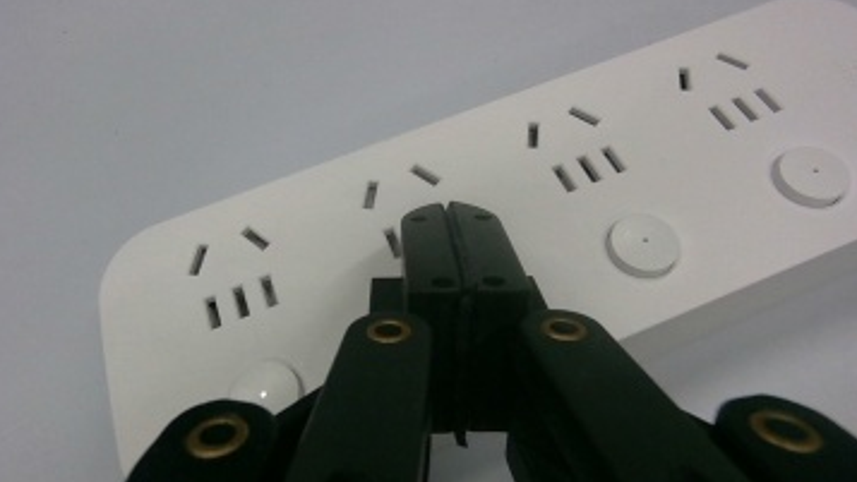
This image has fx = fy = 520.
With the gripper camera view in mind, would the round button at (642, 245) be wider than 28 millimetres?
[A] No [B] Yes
A
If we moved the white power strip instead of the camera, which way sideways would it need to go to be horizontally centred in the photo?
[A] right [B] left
B
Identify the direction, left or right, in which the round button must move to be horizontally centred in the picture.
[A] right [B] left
B
